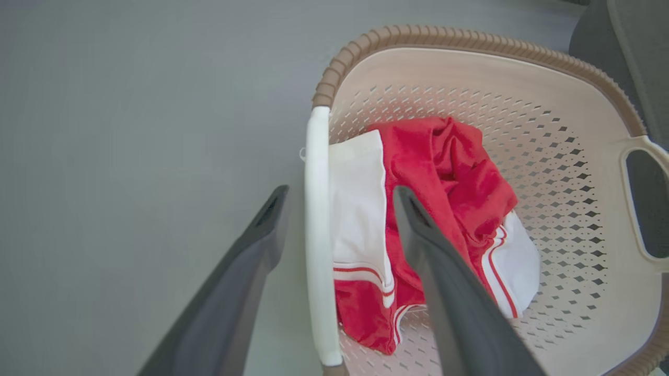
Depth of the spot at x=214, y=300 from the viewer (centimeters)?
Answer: 6.4 centimeters.
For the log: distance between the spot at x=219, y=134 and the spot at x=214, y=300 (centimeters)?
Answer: 22.4 centimeters.
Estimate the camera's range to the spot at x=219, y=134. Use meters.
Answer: 0.257 meters.
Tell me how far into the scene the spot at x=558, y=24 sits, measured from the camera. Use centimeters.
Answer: 33.7 centimeters.
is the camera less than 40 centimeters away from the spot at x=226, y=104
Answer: Yes.
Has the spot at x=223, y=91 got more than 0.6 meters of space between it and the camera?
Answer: No.
